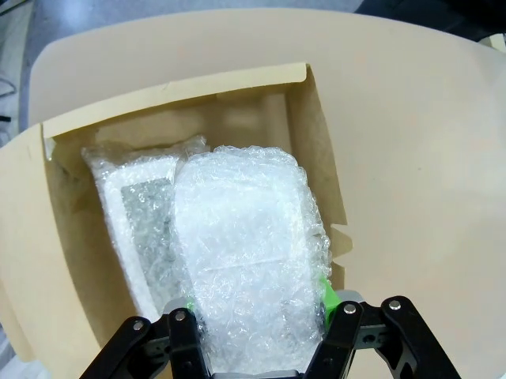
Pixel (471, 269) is 0 in above the work surface.
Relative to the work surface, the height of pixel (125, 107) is 3 in.
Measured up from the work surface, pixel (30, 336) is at 2 in.
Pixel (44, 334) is 3 in above the work surface.
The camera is 10 in above the work surface.
